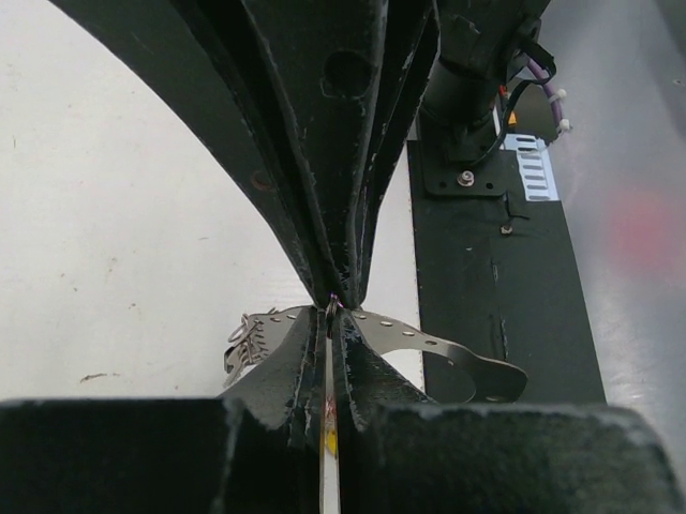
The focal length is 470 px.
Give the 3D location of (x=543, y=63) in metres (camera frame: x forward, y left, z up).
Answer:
(0.326, -0.140, 0.135)

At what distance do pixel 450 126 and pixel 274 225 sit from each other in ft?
1.094

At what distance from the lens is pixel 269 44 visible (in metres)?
0.071

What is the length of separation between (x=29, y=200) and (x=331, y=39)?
0.398 meters

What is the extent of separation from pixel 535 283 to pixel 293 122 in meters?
0.326

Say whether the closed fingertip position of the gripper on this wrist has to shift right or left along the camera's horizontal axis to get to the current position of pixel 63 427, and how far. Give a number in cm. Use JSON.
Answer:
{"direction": "left", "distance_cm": 1.6}

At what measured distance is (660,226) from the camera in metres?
0.393

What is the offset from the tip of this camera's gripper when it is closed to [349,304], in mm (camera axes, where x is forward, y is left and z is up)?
(-12, -6, 6)

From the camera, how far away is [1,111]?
1.332 feet

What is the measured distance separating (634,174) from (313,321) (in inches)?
15.83

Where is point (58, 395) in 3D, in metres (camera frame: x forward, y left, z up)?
(0.317, 0.198, -0.097)

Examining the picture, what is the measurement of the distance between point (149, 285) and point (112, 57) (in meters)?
0.240

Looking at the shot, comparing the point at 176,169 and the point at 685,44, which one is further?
the point at 685,44

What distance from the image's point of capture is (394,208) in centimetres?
38.9

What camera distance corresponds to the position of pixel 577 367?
0.340 meters

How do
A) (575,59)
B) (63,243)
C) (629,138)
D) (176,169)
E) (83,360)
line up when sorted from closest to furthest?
1. (83,360)
2. (63,243)
3. (176,169)
4. (629,138)
5. (575,59)

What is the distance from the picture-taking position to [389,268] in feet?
1.203

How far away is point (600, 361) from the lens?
343mm

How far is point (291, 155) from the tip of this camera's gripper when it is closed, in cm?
6.7

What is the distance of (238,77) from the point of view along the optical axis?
7.9 centimetres

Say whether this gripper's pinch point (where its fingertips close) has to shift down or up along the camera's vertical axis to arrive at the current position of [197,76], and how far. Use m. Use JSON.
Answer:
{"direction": "up", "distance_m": 0.050}

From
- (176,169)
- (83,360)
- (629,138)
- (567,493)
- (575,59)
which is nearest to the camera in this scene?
(567,493)

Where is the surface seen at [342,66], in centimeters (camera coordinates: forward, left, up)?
(7.3, 0.0, 3.0)

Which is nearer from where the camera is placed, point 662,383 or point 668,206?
point 662,383

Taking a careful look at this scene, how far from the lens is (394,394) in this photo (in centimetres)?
8.0

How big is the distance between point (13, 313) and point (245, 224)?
0.184 meters

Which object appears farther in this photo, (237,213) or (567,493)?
(237,213)
